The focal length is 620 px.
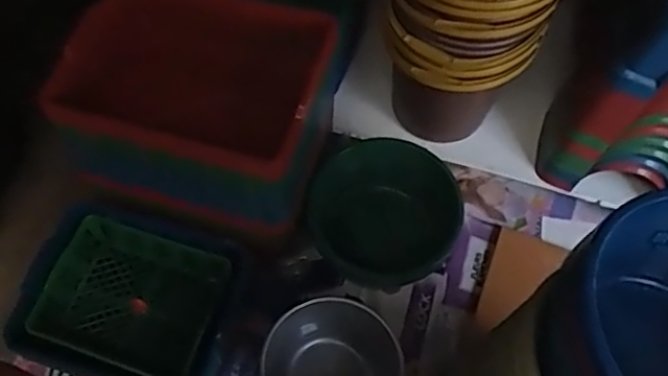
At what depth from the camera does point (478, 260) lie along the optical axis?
3.882 ft

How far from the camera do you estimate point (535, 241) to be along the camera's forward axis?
1.191 meters

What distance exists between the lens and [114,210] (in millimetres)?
1029

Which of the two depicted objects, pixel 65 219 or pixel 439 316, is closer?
pixel 65 219

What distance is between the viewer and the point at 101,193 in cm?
101.5

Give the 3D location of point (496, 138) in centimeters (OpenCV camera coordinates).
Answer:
(33.7, -10.3, 132.4)

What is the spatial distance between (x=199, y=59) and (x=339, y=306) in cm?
43.5

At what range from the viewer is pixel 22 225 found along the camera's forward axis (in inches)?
59.86

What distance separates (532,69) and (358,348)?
26.81 inches

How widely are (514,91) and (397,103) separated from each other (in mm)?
240

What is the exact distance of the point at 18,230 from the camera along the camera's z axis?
152.0 cm

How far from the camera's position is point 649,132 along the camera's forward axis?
1.049 meters

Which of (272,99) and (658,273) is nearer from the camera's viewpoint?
(658,273)

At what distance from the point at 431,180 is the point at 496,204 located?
0.764 ft

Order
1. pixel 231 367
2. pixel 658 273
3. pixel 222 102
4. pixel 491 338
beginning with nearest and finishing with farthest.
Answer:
pixel 658 273, pixel 491 338, pixel 222 102, pixel 231 367

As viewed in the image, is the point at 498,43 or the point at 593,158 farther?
the point at 593,158

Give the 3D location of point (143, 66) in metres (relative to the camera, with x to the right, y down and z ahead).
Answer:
(-0.291, -0.186, 0.944)

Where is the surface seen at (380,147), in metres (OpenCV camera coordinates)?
(0.079, -0.068, 1.073)

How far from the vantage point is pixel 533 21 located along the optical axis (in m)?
0.959

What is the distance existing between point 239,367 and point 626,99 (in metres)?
0.755

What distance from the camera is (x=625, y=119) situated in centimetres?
99.7

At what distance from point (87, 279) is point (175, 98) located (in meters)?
0.357

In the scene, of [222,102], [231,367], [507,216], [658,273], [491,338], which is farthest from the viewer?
[507,216]
